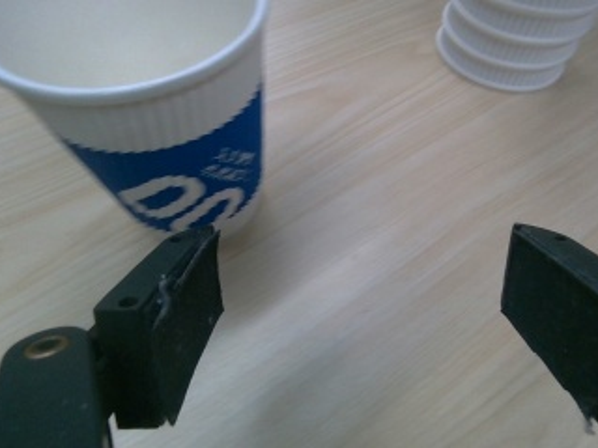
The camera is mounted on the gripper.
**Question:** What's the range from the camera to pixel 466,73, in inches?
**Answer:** Somewhere near 9.0 inches.

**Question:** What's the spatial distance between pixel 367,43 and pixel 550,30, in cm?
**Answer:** Approximately 10.2 centimeters.

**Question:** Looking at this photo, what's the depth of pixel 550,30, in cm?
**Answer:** It's roughly 19.3 centimeters from the lens.

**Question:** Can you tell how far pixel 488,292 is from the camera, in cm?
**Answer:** It's roughly 16.1 centimeters from the lens.

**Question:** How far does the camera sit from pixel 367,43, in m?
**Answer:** Close to 0.251 meters.

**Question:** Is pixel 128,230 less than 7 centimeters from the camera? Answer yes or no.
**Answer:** No

